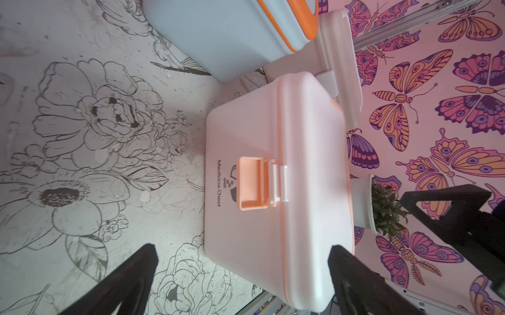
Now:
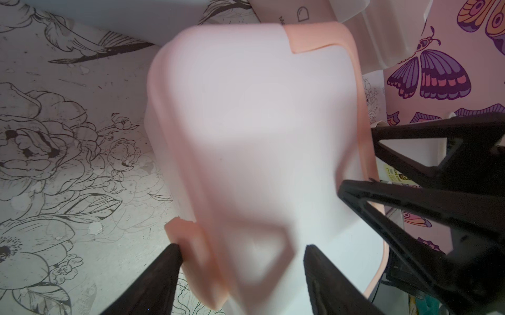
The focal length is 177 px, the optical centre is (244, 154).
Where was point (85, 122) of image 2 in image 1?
[160, 109]
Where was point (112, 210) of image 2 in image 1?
[160, 185]
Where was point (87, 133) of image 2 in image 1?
[159, 118]
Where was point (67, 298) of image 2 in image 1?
[106, 258]
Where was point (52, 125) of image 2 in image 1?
[140, 104]
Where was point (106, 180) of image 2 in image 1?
[162, 159]
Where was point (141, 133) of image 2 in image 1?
[191, 130]
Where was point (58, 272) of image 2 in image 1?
[107, 229]
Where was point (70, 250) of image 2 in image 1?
[122, 210]
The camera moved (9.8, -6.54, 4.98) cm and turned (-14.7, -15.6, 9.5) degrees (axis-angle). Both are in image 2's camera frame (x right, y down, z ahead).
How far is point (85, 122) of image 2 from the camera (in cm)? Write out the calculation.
Same point in image 1: (160, 109)
Lens distortion: small
Without the rotation = (160, 109) rotated by (14.7, 15.6, -9.5) degrees = (199, 74)
Disparity in x = 199 − 85 = 114 px
Pixels from centre = 199 − 244 = -45 px
Depth = (focal length × move right − pixels from centre × move ahead) / disparity = (177 × 9.8 − (-45) × 4.98) / 114 = (1734.6 − (-224.1)) / 114 = 1958.7 / 114 = 17.2 cm
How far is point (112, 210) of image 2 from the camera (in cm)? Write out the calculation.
Same point in image 1: (160, 185)
Lens distortion: small
Without the rotation = (160, 185) rotated by (14.7, 15.6, -9.5) degrees = (216, 147)
Disparity in x = 216 − 112 = 104 px
Pixels from centre = 216 − 244 = -28 px
Depth = (focal length × move right − pixels from centre × move ahead) / disparity = (177 × 9.8 − (-28) × 4.98) / 104 = (1734.6 − (-139.44)) / 104 = 1874.04 / 104 = 18.0 cm
